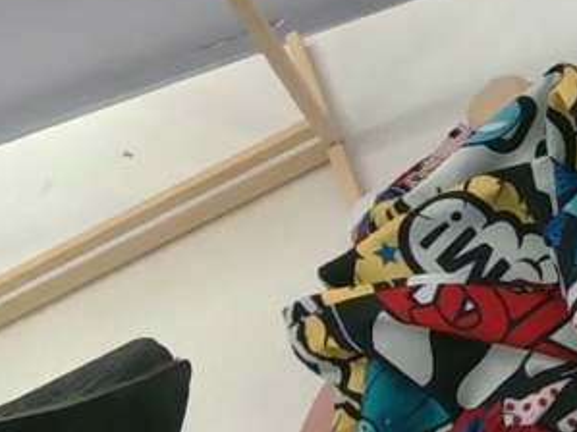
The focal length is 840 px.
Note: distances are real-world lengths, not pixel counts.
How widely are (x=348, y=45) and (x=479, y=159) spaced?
0.400 m

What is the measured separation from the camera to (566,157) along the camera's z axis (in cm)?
35.7

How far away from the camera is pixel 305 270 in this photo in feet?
2.118

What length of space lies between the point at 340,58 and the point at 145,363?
0.642 metres

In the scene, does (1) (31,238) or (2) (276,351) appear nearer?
(2) (276,351)

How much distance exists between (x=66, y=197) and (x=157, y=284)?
0.511ft

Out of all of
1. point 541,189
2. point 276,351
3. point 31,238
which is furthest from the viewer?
point 31,238

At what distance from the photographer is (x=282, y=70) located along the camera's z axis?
61.9cm

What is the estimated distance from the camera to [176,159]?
2.518ft

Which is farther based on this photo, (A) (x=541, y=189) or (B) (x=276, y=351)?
(B) (x=276, y=351)

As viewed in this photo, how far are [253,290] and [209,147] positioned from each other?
0.533 ft

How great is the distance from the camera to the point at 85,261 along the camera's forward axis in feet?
2.388

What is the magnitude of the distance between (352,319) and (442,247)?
50 mm

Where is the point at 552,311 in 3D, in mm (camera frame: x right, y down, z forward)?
(108, 39, 329)

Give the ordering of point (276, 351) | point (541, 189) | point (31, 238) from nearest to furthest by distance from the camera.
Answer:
point (541, 189)
point (276, 351)
point (31, 238)

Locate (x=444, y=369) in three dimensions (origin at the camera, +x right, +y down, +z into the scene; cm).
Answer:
(6.6, 6.4, 34.2)

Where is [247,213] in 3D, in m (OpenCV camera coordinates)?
(-0.030, -0.002, 0.699)

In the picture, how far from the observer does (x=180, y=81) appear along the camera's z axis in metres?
0.828

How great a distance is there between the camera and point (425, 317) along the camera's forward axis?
345mm

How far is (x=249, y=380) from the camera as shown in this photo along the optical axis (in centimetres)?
61.3

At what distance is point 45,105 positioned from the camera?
88.7 centimetres

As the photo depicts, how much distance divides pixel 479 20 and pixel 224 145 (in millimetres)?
248

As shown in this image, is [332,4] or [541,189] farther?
[332,4]
